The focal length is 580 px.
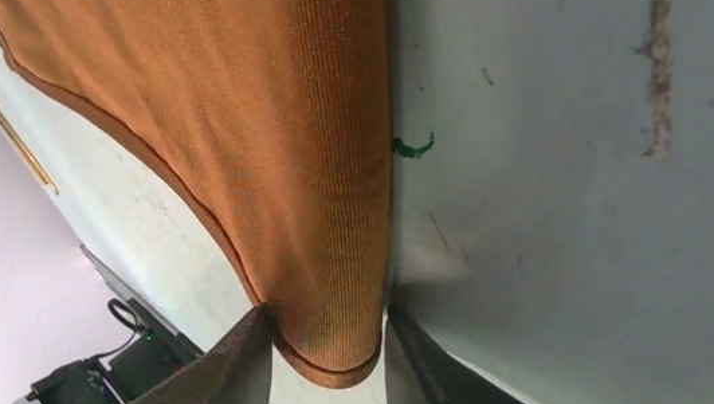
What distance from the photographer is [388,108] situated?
99 millimetres

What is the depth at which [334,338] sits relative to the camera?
134 millimetres

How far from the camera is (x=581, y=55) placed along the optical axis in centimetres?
6.9

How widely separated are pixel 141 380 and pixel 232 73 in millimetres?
555

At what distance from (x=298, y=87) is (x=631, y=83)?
51mm

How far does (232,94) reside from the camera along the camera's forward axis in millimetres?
125

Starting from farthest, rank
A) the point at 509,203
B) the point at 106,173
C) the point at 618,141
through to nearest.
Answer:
the point at 106,173 → the point at 509,203 → the point at 618,141

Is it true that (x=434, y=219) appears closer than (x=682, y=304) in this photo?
No

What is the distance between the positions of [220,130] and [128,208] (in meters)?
0.240

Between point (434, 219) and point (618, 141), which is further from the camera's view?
point (434, 219)

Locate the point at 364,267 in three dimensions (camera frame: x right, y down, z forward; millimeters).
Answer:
(1, 14, 120)

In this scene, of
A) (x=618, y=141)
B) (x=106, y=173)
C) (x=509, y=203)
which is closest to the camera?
(x=618, y=141)

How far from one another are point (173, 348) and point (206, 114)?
515 mm

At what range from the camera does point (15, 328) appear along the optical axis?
81.2 centimetres

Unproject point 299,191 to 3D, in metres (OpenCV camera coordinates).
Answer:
(-0.011, -0.002, 0.114)

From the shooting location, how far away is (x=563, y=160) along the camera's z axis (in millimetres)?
80

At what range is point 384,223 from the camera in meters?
0.116

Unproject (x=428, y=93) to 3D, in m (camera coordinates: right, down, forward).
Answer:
(0.011, -0.016, 0.091)

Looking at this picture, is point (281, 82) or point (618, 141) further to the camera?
point (281, 82)

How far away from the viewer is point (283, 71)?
0.098m

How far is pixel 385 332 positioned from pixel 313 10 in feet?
0.273

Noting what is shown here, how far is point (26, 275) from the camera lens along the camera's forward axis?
81.2 centimetres
